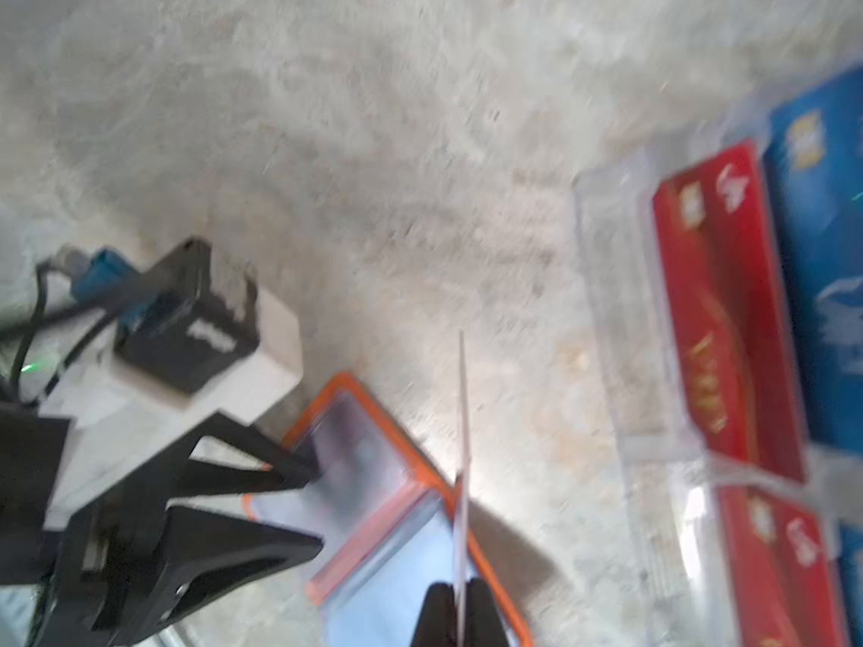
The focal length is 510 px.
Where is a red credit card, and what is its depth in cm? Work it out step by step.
Pixel: (714, 221)
Opposite edges: (704, 162), (753, 463)
Span in pixels = √((753 − 704)² + (463 − 162)²) = 305 px
Physical span ≈ 8.6 cm
Distance from the camera = focal length × physical span / span in pixels = 510 × 8.6 / 305 = 14.4 cm
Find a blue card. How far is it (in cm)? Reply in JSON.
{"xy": [861, 199], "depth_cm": 11.6}
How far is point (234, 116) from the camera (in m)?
0.268
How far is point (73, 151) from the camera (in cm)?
31.0
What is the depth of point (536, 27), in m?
0.213
